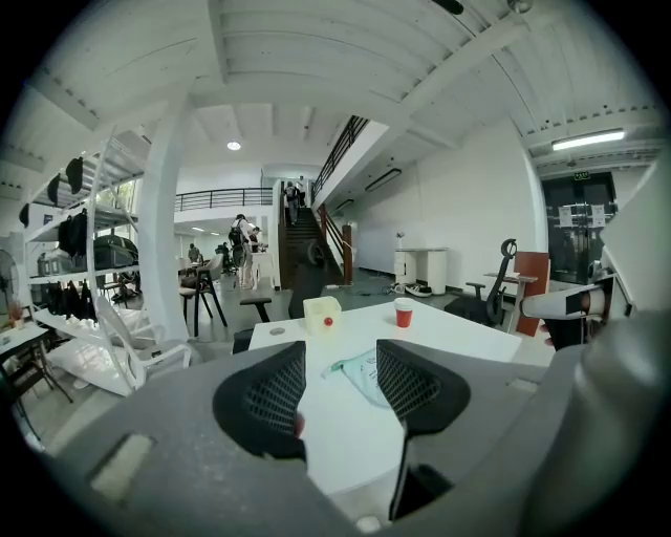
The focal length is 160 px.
Which has the lower depth value, the spot at pixel (369, 270) or the pouch @ (356, 371)? I'd say the pouch @ (356, 371).
Along the viewing direction, how far away is the spot at pixel (441, 162)? Close to 2.22 m.
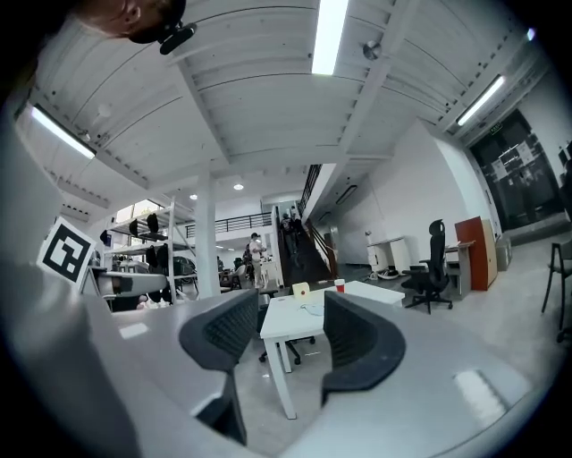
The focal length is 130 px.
Which has the lower depth value, the pouch @ (312, 309) or the spot at pixel (232, 257)? I'd say the pouch @ (312, 309).
Along the viewing direction, how far away is the spot at pixel (401, 214)? Close to 2.35 m.
